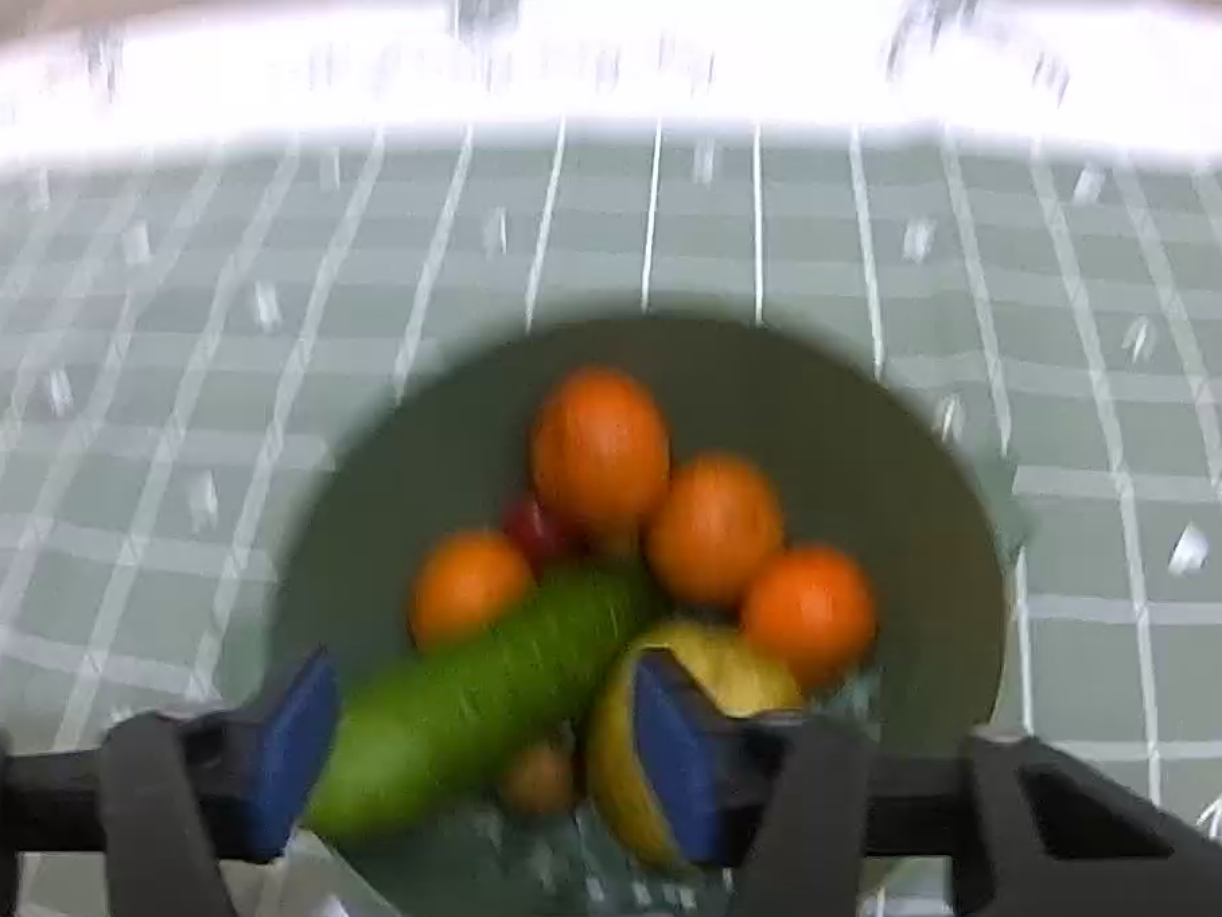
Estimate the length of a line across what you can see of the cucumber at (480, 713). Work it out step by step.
Actual span ~ 3.6 cm
Opposite edges: (441, 644), (510, 766)
Apparent span = sqrt((510 - 441)**2 + (766 - 644)**2) = 140 px
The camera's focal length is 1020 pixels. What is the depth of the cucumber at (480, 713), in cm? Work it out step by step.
Depth = focal length * actual span / apparent span = 1020 * 3.6 / 140 = 26.2 cm
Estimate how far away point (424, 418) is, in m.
0.309
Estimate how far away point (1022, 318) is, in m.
0.370
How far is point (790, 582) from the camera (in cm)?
28.6
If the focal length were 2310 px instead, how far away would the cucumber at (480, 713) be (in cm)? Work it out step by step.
Depth = focal length * actual span / apparent span = 2310 * 3.6 / 140 = 59.4 cm
